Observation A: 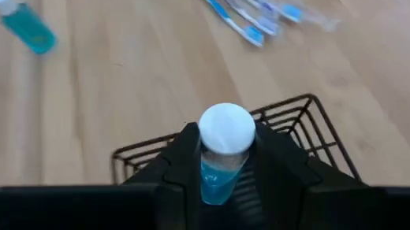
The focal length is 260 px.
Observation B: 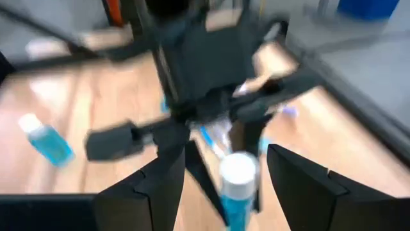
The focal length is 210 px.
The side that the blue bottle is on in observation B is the left.
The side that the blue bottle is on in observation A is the left.
